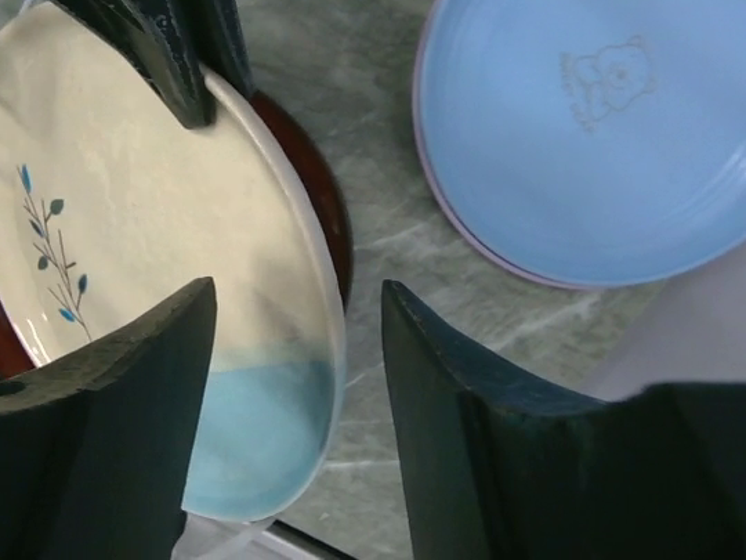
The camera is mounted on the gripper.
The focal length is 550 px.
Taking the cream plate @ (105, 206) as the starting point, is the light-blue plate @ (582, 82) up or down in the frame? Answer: Up.
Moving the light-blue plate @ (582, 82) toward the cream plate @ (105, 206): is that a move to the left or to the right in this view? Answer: Left.
